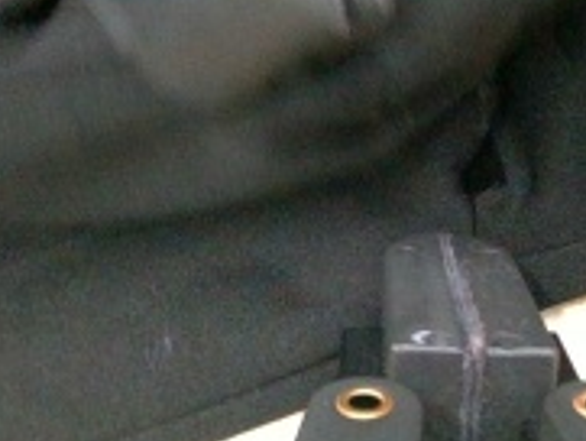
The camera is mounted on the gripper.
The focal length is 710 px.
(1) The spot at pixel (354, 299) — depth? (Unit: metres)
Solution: Around 0.111 m.
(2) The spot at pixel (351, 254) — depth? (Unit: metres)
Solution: Around 0.117 m.
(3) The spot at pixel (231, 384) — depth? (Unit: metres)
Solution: Around 0.107 m.
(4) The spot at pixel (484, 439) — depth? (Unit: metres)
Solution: Around 0.073 m.
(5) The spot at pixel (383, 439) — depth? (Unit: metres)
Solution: Around 0.062 m.
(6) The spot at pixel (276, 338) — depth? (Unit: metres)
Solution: Around 0.109 m.
